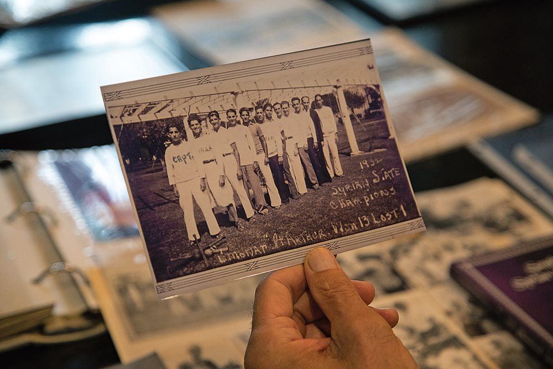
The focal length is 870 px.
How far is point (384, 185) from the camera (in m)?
0.58
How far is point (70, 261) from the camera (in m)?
0.71
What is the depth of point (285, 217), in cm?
56.7
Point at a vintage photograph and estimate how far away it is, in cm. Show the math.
Location: (261, 164)
Edge pixels: (128, 181), (396, 146)
Apparent size = √((396 − 128)² + (181 − 146)²) = 270 px
Actual size ≈ 17.5 cm
Depth = focal length × actual size / apparent size = 870 × 17.5 / 270 = 56.4 cm
